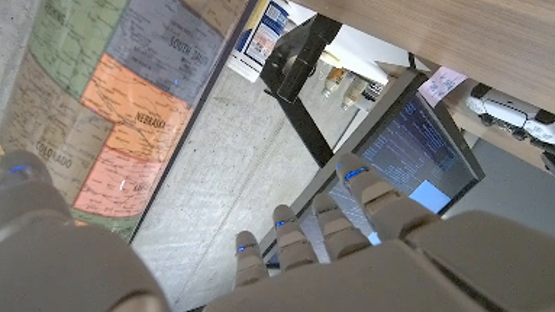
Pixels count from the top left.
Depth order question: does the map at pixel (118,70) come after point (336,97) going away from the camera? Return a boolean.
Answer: False
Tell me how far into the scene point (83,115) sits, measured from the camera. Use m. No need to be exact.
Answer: It's 0.17 m away.
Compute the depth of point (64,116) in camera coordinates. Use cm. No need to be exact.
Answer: It's roughly 17 cm from the lens.
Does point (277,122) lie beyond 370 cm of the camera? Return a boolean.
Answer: False
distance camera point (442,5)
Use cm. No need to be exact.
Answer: I'd estimate 30 cm.
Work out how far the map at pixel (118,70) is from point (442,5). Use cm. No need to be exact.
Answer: Roughly 26 cm in a straight line.
